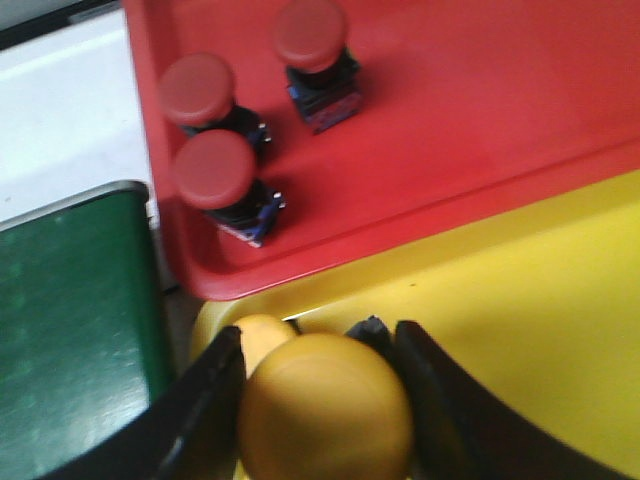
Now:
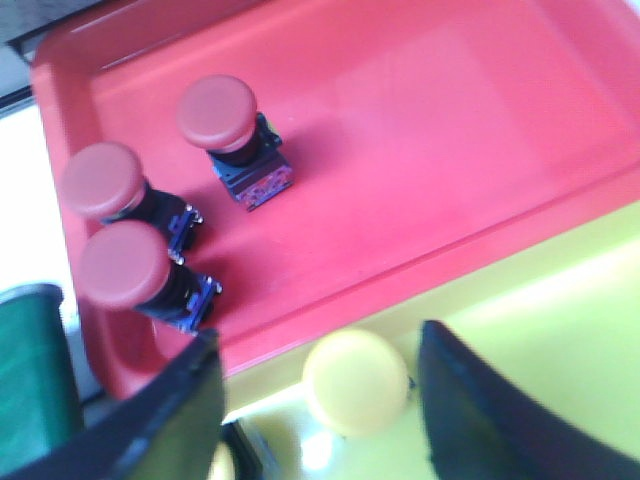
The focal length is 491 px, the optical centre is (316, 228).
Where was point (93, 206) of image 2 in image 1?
[189, 113]
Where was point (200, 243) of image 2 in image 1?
[267, 160]
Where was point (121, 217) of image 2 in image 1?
[209, 127]
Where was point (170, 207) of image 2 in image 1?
[247, 123]
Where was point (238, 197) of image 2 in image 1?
[309, 119]
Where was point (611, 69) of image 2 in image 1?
out of view
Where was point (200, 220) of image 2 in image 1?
[268, 139]
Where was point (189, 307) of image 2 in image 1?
[260, 217]
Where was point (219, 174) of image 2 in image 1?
[296, 95]
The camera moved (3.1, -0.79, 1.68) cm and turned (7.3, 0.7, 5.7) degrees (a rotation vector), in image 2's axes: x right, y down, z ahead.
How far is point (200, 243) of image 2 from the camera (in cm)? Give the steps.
In image 1: (267, 160)
Lens distortion: small
Corrected for the turn = (267, 160) rotated by (-7.3, -0.7, -5.7) degrees = (258, 228)
Disparity in x = 258 - 200 = 58 px
Pixels from centre = 258 - 316 = -58 px
Depth = (focal length × move right - pixels from centre × move ahead) / disparity = (491 × 3.1 - (-58) × 1.68) / 58 = (1522.1 - (-97.44)) / 58 = 1619.54 / 58 = 27.9 cm
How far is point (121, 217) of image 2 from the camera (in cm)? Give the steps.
In image 1: (209, 127)
Lens distortion: small
Corrected for the turn = (209, 127) rotated by (-7.3, -0.7, -5.7) degrees = (198, 202)
Disparity in x = 198 - 121 = 77 px
Pixels from centre = 198 - 316 = -118 px
Depth = (focal length × move right - pixels from centre × move ahead) / disparity = (491 × 3.1 - (-118) × 1.68) / 77 = (1522.1 - (-198.24)) / 77 = 1720.34 / 77 = 22.3 cm
